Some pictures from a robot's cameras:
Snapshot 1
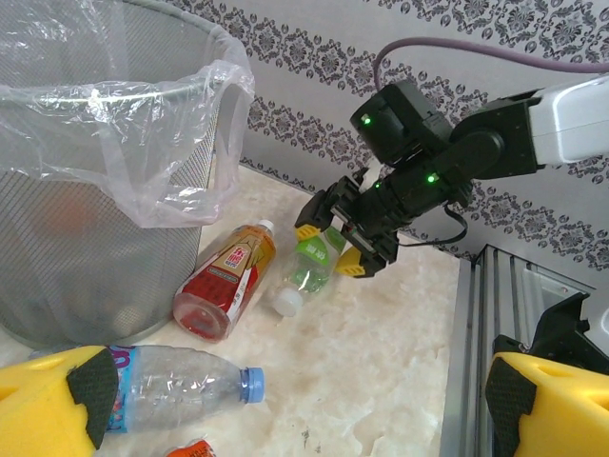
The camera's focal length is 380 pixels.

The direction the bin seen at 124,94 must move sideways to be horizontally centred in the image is right.
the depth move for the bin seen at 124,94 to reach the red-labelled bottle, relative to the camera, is farther
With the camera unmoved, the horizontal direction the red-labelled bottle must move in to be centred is right.
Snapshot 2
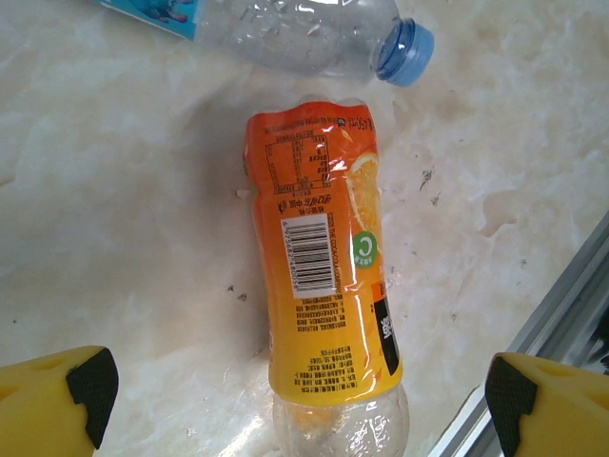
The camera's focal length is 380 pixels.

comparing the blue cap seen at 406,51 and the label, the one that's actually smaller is the blue cap.
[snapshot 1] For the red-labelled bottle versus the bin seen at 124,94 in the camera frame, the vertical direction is down.
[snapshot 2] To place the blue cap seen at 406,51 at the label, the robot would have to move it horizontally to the left in the image.
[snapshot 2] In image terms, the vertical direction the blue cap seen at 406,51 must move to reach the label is down.
